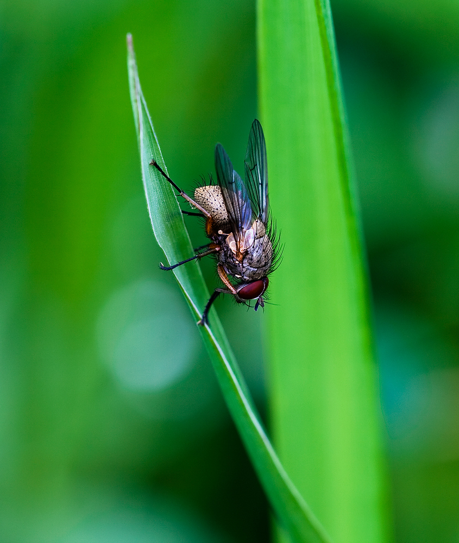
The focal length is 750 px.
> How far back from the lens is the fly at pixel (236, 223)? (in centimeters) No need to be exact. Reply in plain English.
Close to 5 cm.
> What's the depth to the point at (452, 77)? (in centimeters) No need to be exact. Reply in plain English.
It's 6 cm away.
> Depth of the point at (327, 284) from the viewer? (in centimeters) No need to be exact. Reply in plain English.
Somewhere near 4 cm.
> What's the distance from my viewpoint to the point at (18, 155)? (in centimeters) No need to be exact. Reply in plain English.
The depth is 5 cm.
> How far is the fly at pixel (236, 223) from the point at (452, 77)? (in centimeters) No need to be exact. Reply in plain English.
roughly 3 cm
